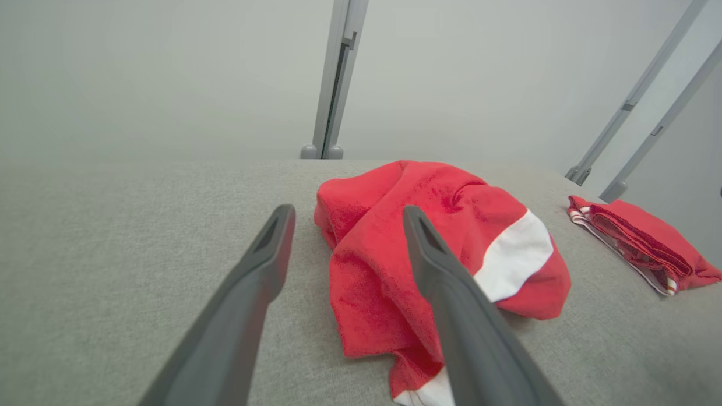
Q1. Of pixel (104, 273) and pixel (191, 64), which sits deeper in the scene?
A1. pixel (191, 64)

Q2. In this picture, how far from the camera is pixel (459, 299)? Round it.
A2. 7 centimeters

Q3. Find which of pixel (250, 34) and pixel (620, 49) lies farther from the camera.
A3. pixel (620, 49)

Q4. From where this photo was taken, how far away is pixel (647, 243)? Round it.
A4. 34 centimeters

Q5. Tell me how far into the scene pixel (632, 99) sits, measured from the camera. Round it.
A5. 101 centimeters

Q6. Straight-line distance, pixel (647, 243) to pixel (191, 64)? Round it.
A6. 74 centimeters

